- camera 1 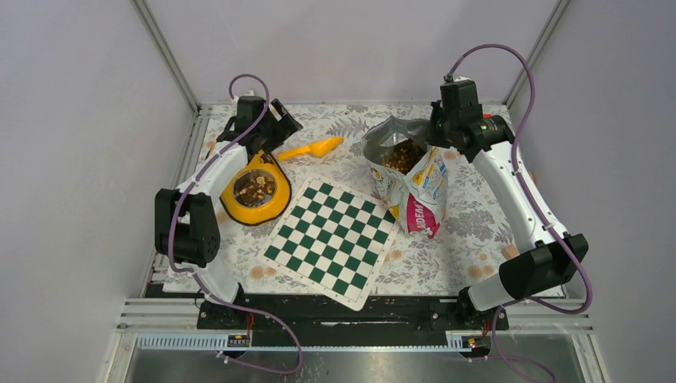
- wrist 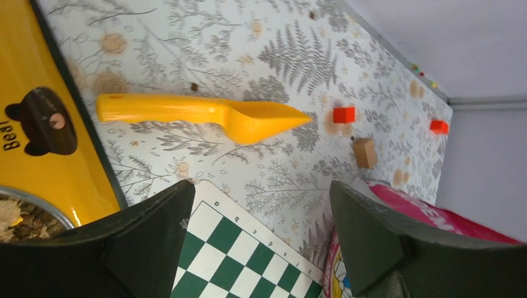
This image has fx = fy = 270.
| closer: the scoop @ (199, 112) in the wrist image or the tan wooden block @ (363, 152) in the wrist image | scoop |
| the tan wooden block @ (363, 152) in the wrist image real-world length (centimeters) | 5.5 |
